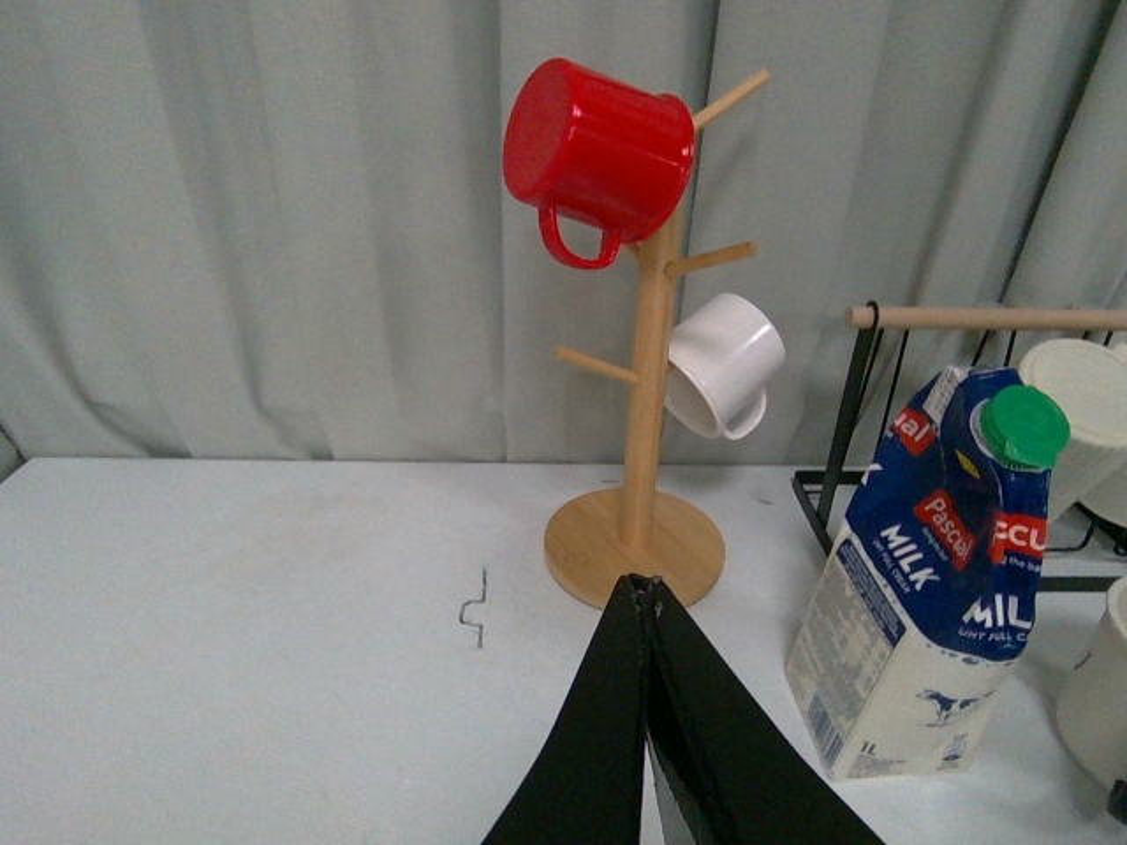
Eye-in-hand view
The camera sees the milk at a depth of 30.4 cm.
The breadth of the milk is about 9.7 cm.
